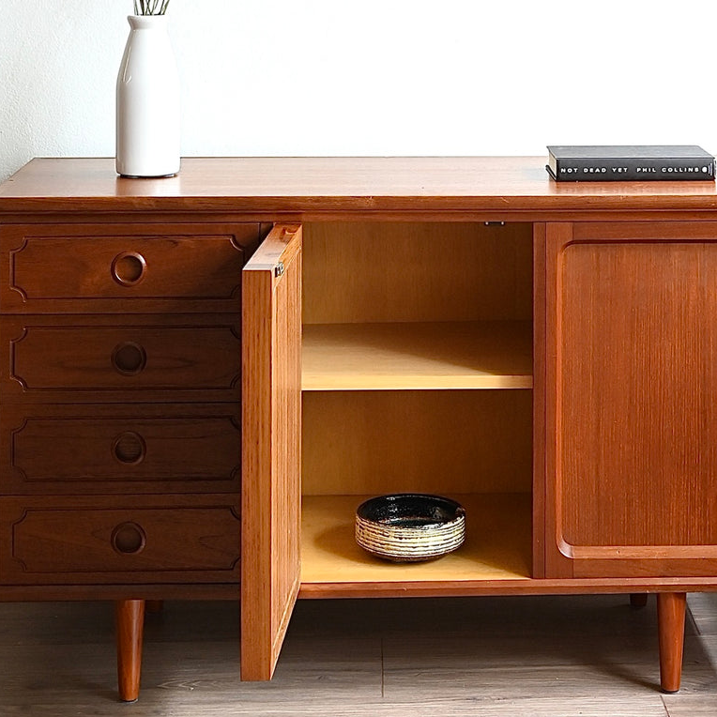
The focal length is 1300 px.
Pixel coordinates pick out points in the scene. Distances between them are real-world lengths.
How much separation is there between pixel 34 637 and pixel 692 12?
154 cm

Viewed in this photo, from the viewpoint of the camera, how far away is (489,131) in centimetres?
226

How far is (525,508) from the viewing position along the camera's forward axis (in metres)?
2.21

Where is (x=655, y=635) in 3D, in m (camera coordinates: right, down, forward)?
(0.50, 0.46, 2.17)

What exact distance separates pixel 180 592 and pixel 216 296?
0.43 meters

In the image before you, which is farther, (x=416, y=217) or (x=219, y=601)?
(x=219, y=601)

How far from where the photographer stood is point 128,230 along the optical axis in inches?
71.2

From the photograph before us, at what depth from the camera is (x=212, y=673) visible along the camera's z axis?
2.05 m

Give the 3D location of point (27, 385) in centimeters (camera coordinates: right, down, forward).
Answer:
(-46, 4, 183)

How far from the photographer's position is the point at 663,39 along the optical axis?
7.33 ft

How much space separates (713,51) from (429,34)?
0.49m

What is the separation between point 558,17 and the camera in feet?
7.31

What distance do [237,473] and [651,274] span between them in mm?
648

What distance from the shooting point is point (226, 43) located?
223cm

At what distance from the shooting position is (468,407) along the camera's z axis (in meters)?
2.26

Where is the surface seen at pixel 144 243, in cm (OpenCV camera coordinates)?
(-30, -16, 181)

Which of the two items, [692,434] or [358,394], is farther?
[358,394]

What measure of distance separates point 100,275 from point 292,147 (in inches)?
22.5

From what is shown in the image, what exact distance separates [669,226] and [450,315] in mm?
522

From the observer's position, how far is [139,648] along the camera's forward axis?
196cm

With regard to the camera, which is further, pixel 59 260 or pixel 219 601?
pixel 219 601
